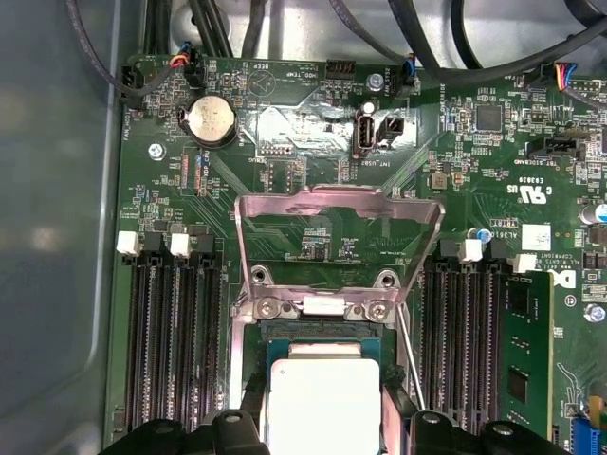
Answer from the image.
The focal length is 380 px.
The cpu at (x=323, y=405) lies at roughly 0.14 m from the camera.
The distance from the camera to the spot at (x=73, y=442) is 0.14 m.
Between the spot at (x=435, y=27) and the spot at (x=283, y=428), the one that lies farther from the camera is the spot at (x=435, y=27).
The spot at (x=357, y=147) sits 0.16 m from the camera.
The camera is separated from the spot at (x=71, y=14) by 0.12 m.
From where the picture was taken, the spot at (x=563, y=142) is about 0.16 m away.
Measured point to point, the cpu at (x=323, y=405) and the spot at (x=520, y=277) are 0.09 m apart.
